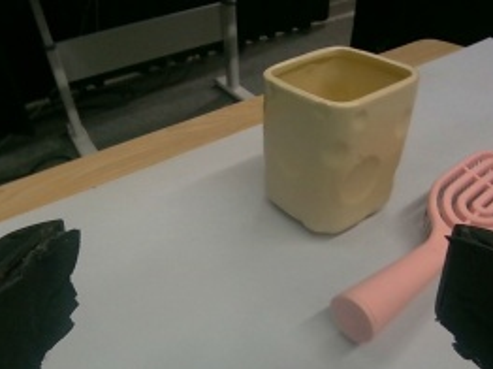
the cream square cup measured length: 13.9 cm
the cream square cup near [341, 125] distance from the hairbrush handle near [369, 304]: 10.7 cm
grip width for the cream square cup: 9.7 cm
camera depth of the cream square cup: 24.8 cm
